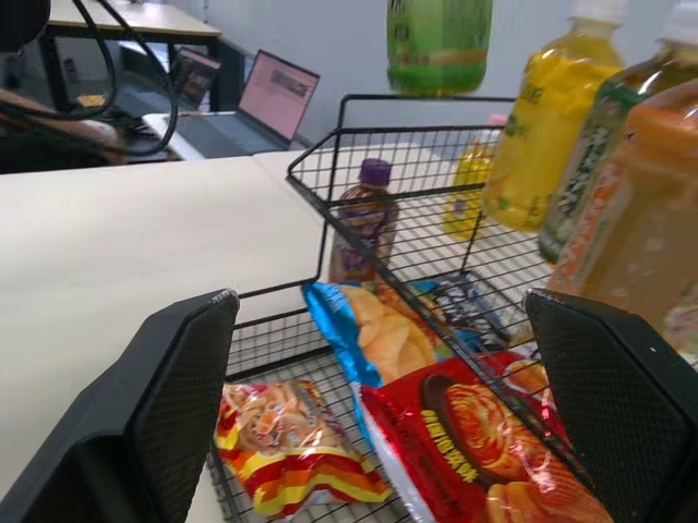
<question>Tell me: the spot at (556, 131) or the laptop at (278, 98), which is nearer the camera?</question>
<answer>the spot at (556, 131)</answer>
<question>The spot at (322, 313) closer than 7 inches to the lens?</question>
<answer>nope</answer>
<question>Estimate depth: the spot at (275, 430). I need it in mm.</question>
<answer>~257 millimetres</answer>
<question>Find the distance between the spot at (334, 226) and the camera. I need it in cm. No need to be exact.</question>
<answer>~24 centimetres</answer>
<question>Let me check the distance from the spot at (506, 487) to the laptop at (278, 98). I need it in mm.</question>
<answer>~1190 millimetres</answer>
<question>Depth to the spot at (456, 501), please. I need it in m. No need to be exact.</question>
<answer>~0.23 metres</answer>
